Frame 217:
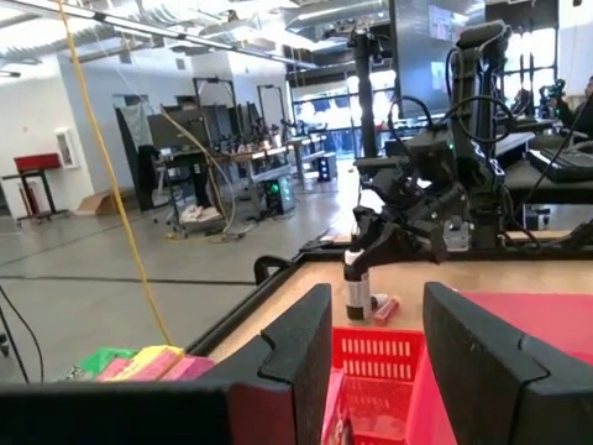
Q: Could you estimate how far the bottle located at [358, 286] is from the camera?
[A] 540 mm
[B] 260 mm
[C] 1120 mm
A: [A]
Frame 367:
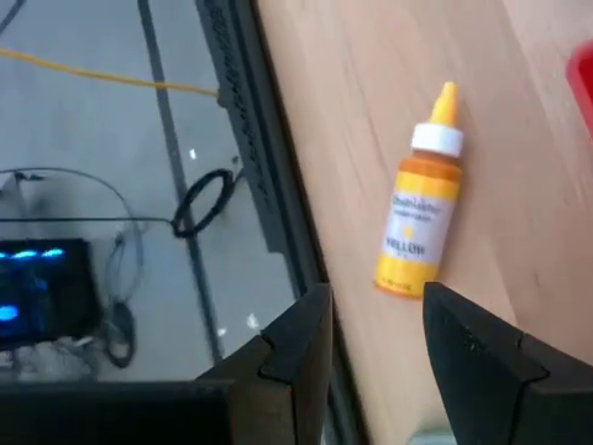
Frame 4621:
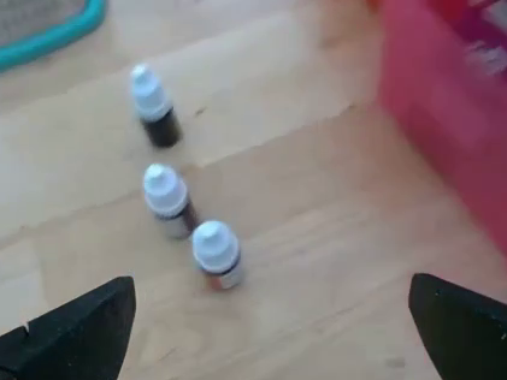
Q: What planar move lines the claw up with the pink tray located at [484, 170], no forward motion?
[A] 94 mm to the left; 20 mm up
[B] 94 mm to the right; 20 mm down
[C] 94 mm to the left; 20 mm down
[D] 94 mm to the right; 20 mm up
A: [D]
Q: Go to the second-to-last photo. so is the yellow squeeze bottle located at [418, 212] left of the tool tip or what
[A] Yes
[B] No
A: [B]
